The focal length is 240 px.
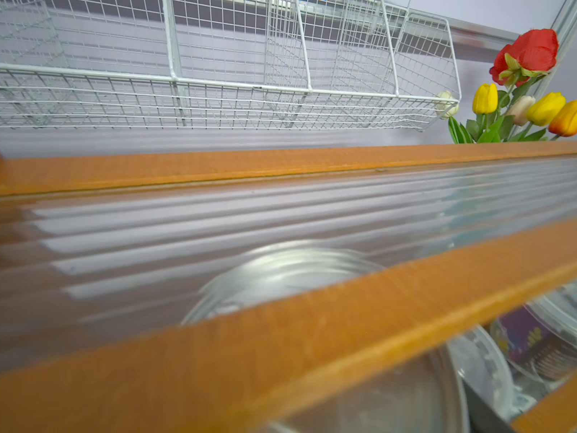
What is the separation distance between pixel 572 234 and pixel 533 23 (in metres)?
0.633

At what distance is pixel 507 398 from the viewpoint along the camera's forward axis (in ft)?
0.364

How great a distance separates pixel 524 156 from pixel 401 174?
0.132 m

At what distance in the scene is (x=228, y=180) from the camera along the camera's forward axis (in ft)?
0.356

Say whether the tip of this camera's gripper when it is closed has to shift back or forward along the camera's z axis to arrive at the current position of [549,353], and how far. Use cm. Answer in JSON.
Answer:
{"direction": "forward", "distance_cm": 6.9}

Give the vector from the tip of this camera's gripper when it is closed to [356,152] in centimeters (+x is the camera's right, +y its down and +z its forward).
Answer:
(3.3, -8.4, 4.4)

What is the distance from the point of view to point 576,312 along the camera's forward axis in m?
0.157

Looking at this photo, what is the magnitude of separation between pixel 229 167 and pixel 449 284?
3.68 inches

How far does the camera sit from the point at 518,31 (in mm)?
445

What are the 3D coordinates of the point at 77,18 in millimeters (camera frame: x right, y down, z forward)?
(-232, -204, 281)

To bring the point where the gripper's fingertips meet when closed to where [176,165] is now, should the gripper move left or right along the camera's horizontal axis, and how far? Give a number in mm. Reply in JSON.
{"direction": "left", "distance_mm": 54}

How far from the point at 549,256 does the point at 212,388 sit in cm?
11.2

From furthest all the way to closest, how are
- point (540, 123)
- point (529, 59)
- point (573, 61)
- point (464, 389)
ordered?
point (573, 61), point (529, 59), point (540, 123), point (464, 389)

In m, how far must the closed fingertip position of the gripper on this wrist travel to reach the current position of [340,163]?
0.085

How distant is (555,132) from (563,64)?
353 millimetres

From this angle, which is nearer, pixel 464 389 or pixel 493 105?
pixel 464 389

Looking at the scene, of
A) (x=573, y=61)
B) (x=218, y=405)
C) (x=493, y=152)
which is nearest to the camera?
(x=218, y=405)

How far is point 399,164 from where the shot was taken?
138mm

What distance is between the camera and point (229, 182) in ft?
0.355

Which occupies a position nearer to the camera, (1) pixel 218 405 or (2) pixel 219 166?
(1) pixel 218 405

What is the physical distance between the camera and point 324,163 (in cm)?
12.5

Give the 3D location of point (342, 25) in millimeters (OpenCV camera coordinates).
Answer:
(77, -254, 337)

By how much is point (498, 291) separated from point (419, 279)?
23 mm

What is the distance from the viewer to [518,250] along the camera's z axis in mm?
81

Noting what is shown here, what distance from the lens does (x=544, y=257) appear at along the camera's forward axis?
78mm

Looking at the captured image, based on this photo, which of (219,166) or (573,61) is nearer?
(219,166)

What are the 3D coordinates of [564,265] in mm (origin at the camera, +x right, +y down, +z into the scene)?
(93, 15, 75)
